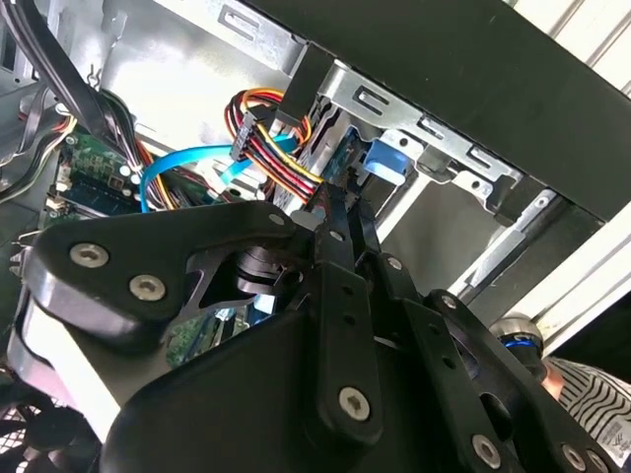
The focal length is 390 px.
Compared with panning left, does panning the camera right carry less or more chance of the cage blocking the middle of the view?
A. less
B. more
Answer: B
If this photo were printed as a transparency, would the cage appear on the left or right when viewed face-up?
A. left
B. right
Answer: B
